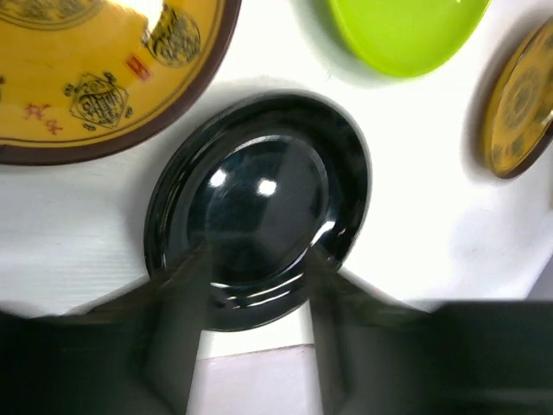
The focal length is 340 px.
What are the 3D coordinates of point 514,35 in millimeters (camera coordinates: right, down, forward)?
(203, -146, 278)

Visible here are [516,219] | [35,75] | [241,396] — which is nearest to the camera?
[35,75]

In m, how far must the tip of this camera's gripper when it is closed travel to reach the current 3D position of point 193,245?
0.050

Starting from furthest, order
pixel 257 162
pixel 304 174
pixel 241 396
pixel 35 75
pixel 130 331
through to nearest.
pixel 241 396 → pixel 304 174 → pixel 257 162 → pixel 35 75 → pixel 130 331

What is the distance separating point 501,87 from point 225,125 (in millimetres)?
251

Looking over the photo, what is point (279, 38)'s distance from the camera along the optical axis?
172mm

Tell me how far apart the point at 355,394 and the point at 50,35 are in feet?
0.492

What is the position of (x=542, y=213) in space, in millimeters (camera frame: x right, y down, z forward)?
(400, 3, 493)

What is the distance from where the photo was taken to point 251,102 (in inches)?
6.27

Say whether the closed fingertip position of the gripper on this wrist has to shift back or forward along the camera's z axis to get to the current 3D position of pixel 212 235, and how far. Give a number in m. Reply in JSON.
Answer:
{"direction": "forward", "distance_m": 0.045}

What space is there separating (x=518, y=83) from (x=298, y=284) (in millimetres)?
273

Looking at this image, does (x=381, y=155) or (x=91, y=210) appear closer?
(x=91, y=210)

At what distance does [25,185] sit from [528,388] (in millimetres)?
168

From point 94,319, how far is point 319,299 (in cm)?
6.5

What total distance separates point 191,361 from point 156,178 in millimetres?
92

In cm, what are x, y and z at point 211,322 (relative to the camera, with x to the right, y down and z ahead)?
(-3.6, 6.9, 20.9)

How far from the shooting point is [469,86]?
274 mm

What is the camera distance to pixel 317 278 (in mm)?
109

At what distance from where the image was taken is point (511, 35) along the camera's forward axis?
0.276m

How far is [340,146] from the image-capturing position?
0.695ft

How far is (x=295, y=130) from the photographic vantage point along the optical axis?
191mm

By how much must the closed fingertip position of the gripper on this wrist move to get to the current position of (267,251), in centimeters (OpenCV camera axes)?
(0.4, 0.9, 7.2)

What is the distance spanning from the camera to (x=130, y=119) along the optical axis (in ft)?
0.459

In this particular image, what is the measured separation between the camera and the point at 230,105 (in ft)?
0.569

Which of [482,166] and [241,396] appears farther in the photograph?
[482,166]

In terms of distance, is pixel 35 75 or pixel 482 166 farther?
pixel 482 166

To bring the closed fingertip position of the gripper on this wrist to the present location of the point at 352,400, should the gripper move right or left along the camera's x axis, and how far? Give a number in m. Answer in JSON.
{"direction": "right", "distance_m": 0.023}
